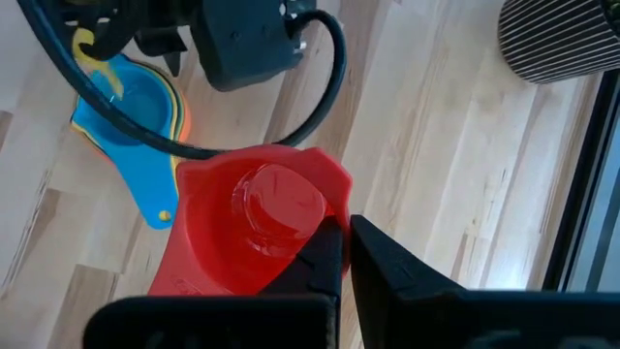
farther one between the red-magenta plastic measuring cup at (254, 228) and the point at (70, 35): the point at (70, 35)
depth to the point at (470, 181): 39 centimeters
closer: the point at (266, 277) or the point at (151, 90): the point at (266, 277)
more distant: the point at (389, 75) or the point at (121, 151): the point at (389, 75)
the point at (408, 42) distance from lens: 36 centimeters
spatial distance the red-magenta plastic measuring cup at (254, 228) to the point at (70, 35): 15 centimeters
